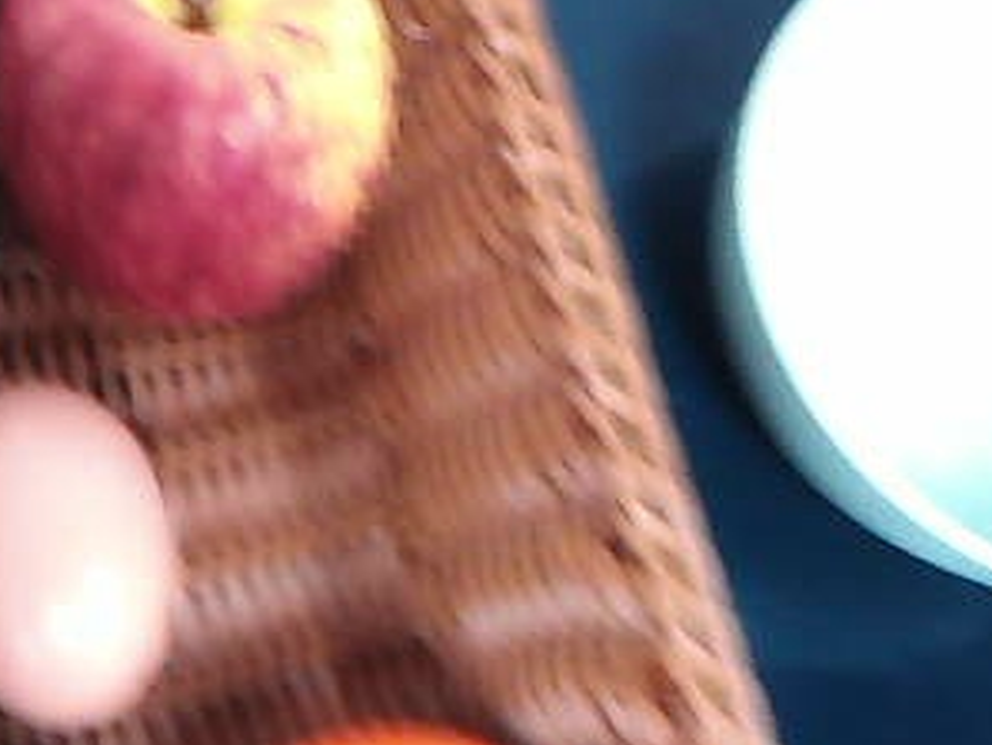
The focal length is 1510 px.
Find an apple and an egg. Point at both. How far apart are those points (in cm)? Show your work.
Apple: at (188, 38), depth ~ 24.0 cm
Egg: at (48, 547), depth ~ 24.9 cm
Offset across the image ~ 8.5 cm
Depth offset = 24.9 - 24.0 = 0.9 cm
Straight-line distance = sqrt(offset across the image**2 + depth offset**2) = sqrt(8.5**2 + 0.9**2) = 8.5 cm
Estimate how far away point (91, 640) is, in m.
0.248
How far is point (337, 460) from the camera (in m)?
0.302
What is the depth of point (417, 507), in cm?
29.5
